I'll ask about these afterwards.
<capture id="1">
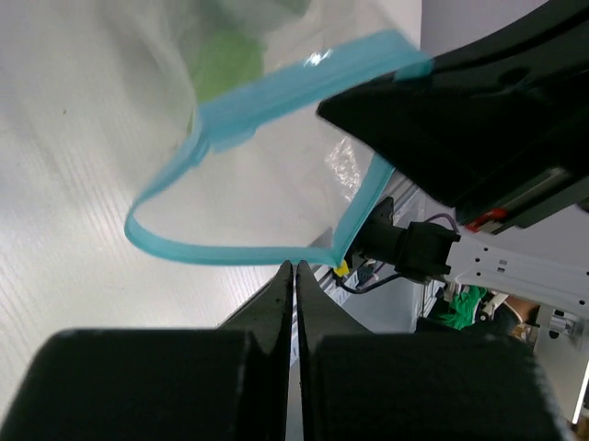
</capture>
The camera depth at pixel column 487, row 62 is 6.0 in.
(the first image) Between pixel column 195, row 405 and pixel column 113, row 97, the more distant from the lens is pixel column 113, row 97.
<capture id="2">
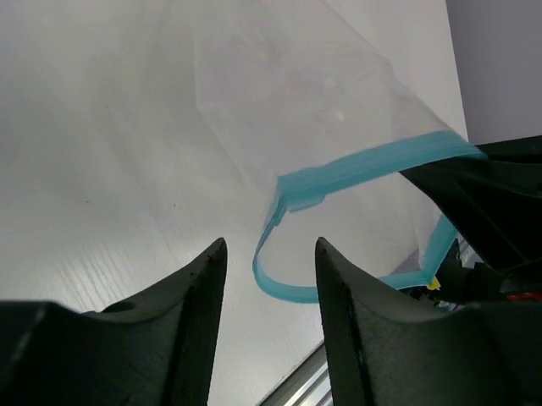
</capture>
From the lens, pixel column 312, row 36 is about 14.9 in away.
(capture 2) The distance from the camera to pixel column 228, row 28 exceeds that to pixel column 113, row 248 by 2.1 in.
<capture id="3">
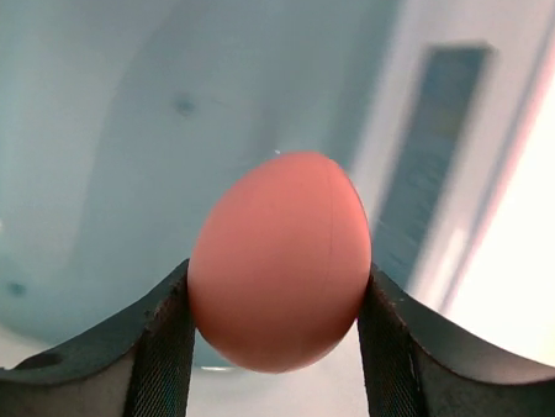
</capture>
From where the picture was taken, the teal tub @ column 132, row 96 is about 9.4 in away.
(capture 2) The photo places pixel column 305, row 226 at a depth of 15.0 in.
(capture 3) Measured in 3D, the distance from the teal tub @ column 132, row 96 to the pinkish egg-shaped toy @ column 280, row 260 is 6.3 in.
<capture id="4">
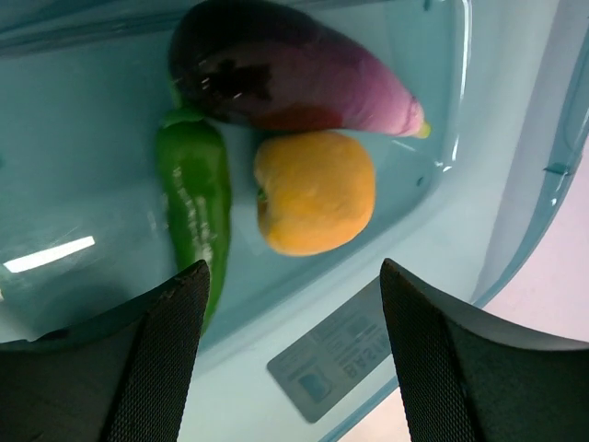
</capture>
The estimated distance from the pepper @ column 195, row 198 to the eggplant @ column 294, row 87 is 2.4 in.
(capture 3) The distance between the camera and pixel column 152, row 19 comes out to 9.1 in.
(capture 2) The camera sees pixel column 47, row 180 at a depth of 9.1 in.
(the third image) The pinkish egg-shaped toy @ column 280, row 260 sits 4.5 in from the camera.
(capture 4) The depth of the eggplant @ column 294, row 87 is 5.5 in.
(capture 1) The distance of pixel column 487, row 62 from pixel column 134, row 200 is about 9.2 in.
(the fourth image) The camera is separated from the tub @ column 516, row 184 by 16.1 in.
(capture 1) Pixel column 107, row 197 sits 9.6 in from the camera.
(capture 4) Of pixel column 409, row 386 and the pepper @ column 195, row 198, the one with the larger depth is the pepper @ column 195, row 198.
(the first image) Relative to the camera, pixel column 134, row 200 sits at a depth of 10.3 in.
